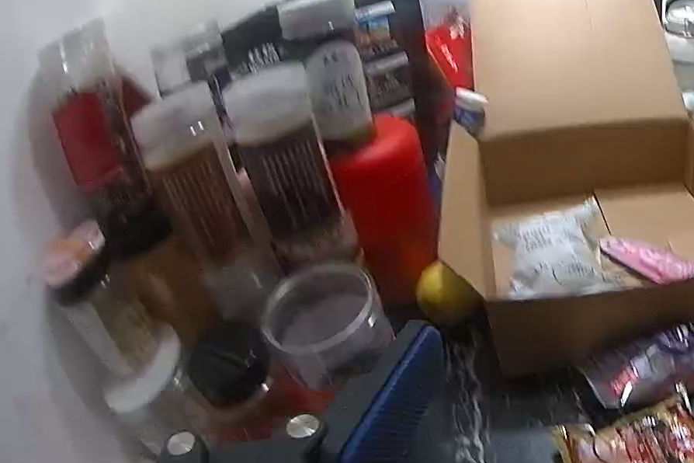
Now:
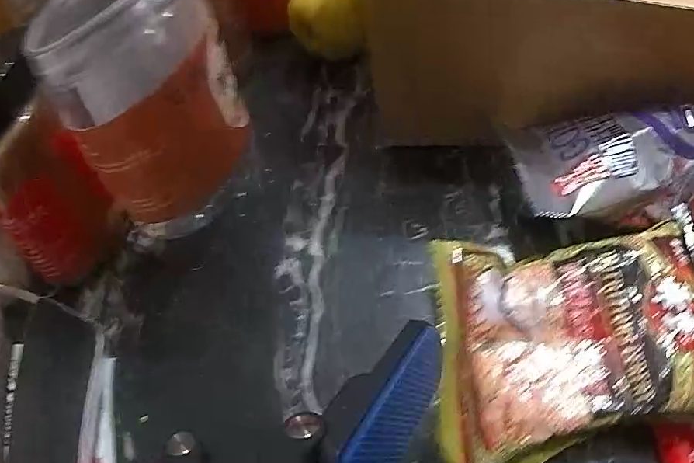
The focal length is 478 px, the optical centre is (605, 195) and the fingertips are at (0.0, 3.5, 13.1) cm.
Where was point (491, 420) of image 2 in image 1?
out of view
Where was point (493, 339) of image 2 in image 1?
out of view
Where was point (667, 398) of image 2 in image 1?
out of view
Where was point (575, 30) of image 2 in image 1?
[604, 305]
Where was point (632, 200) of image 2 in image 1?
[653, 389]
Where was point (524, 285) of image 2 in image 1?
[603, 440]
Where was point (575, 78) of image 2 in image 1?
[609, 327]
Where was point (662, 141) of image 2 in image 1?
[665, 353]
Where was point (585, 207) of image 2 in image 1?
[629, 398]
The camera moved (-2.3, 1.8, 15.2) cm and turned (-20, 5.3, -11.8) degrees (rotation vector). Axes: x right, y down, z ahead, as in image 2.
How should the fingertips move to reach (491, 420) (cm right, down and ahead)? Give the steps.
Same point in image 1: out of view, so can't triangulate
Depth ≈ 12.4 cm
Right of the camera ≈ -3.3 cm
Down from the camera ≈ 6.5 cm
Offset = (right, down, depth) - fingertips = (-3.3, 6.5, 12.4) - (0.0, 3.5, 13.1) = (-3.3, 3.0, -0.7) cm
Would closing now pinch that exact spot? no
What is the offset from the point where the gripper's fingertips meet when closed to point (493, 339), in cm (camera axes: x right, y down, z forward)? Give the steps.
Same point in image 1: out of view, so can't triangulate
Depth ≈ 13.5 cm
Right of the camera ≈ -3.3 cm
Down from the camera ≈ 4.3 cm
Offset = (right, down, depth) - fingertips = (-3.3, 4.3, 13.5) - (0.0, 3.5, 13.1) = (-3.3, 0.8, 0.4) cm
Would closing now pinch that exact spot? maybe
